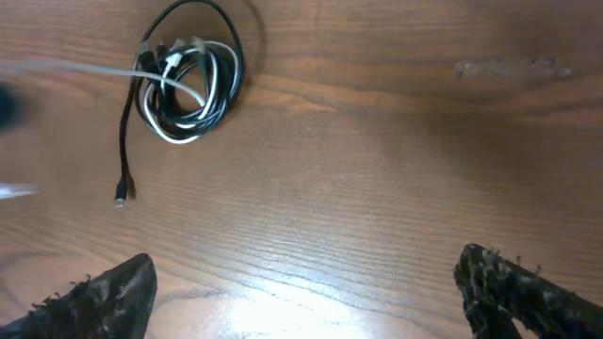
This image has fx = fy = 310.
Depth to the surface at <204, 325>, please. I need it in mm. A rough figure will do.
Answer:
roughly 284 millimeters
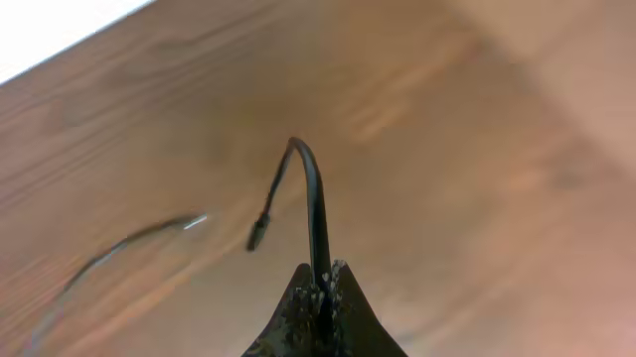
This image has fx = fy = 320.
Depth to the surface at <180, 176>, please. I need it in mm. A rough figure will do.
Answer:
roughly 395 millimeters
